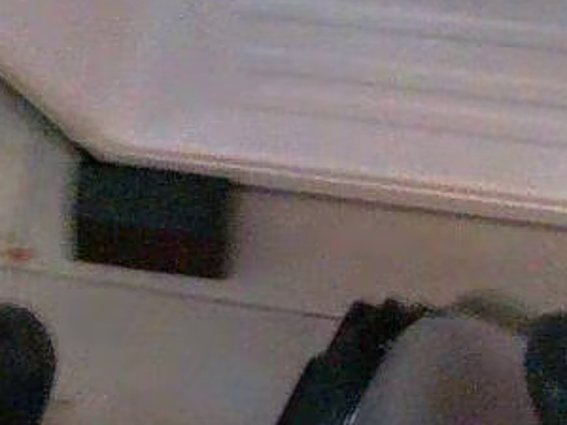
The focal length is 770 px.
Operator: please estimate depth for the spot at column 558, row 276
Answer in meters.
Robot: About 0.527 m
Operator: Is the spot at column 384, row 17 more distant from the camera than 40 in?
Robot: No
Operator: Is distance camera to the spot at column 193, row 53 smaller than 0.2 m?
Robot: No
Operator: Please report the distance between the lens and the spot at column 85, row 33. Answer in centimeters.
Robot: About 43.3 cm
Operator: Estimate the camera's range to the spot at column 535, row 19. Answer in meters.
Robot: About 0.446 m
